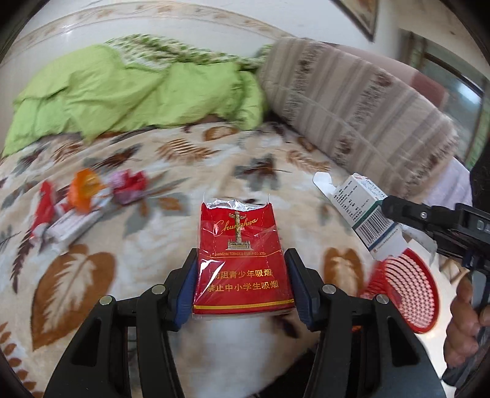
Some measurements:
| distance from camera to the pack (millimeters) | 106 |
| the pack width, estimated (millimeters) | 51 |
